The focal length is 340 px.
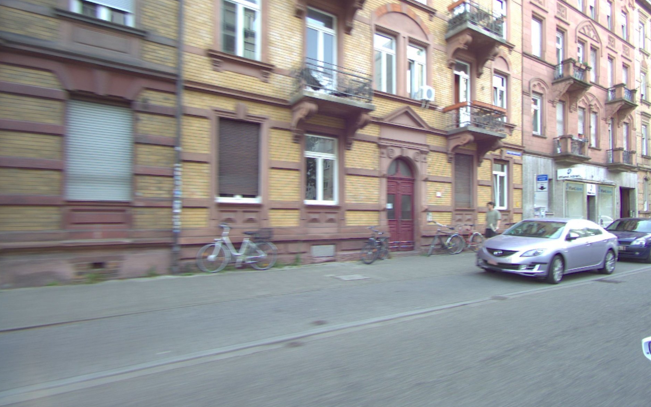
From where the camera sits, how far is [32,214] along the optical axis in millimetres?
6745

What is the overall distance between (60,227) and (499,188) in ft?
52.0

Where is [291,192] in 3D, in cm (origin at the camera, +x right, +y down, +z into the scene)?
(-95, -31, 967)

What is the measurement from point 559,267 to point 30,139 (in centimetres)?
1173

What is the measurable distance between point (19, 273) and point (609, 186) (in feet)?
88.8

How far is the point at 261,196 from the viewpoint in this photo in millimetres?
9198

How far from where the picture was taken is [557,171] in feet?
55.6

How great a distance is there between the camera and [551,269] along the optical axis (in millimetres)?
7613

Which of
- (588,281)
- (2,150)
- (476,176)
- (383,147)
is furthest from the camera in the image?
(476,176)

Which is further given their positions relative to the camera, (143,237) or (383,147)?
(383,147)

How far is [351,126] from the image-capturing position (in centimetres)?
1041

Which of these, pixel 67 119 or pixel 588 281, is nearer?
pixel 67 119

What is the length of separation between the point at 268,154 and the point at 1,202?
18.2ft

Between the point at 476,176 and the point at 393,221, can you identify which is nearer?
the point at 393,221

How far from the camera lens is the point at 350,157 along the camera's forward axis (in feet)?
35.3

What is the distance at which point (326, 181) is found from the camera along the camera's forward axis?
1072 centimetres

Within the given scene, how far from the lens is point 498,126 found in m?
13.2

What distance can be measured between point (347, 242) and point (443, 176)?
192 inches

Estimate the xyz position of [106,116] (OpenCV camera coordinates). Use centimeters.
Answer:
(-489, -186, 765)

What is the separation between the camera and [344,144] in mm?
10608

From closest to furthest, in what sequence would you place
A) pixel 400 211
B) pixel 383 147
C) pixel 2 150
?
pixel 2 150, pixel 383 147, pixel 400 211

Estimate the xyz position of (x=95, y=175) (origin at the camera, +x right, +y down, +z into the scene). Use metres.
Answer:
(-5.04, -0.59, 7.51)

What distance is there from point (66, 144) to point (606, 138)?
27.0 metres
